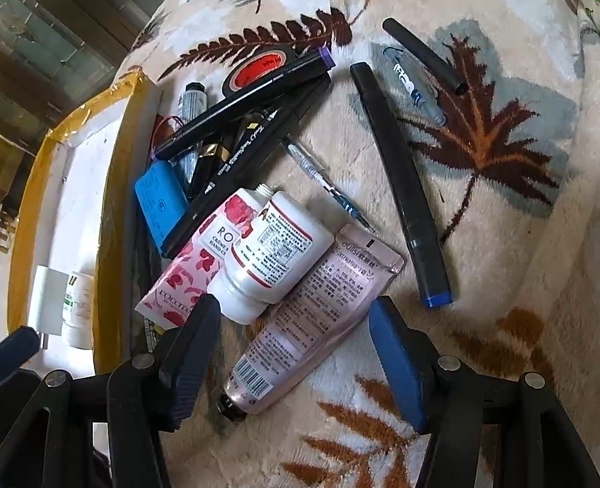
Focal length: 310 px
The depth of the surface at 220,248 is 163 mm.
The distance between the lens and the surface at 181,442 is 155 mm.
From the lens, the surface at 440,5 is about 165 mm away.
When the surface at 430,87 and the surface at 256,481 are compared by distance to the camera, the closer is the surface at 256,481.
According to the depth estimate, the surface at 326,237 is 138 mm from the camera.
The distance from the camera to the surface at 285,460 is 129 mm.
